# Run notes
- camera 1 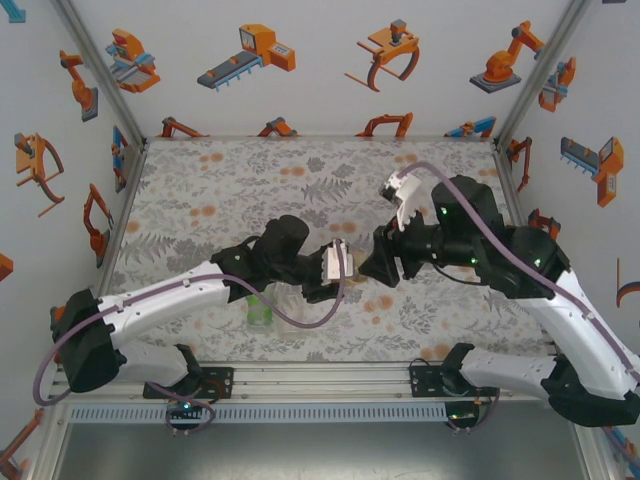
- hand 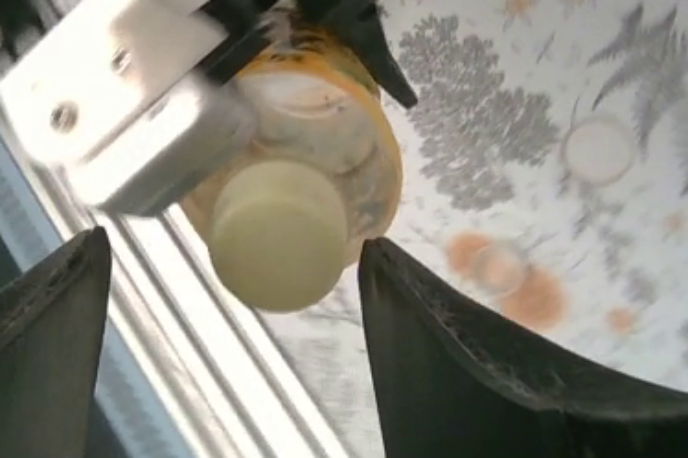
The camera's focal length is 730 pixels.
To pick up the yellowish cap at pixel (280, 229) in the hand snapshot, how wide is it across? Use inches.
1.2
